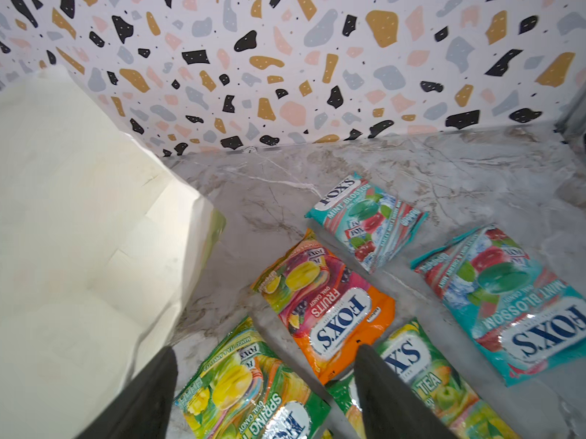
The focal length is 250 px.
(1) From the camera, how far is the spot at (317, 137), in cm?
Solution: The spot at (317, 137) sits 58.7 cm from the camera.
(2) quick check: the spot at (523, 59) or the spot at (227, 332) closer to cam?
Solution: In the comparison between the spot at (523, 59) and the spot at (227, 332), the closer to the camera is the spot at (227, 332).
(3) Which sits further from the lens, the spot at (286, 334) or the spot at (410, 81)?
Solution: Between the spot at (410, 81) and the spot at (286, 334), the object deeper in the scene is the spot at (410, 81).
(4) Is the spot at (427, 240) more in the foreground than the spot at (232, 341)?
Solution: no
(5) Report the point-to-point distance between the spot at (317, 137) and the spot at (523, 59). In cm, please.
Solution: The distance from the spot at (317, 137) to the spot at (523, 59) is 35.3 cm.
